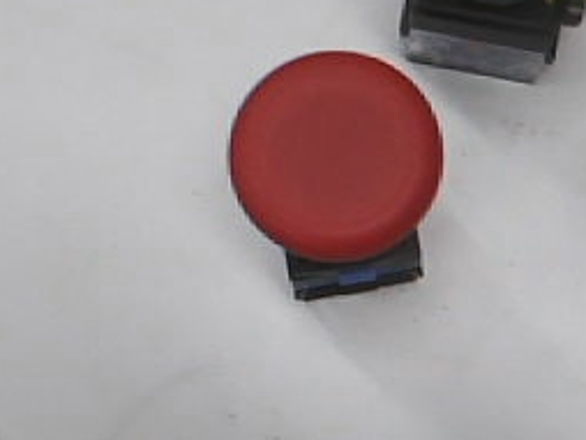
open gripper how much for the red-capped button @ (335, 134)? Round it. Reply in plain English.
It's about 4 centimeters across.
From this vantage point, how far off is the red-capped button @ (335, 134)? Round it. Reply in plain English.
Depth: 20 centimeters.
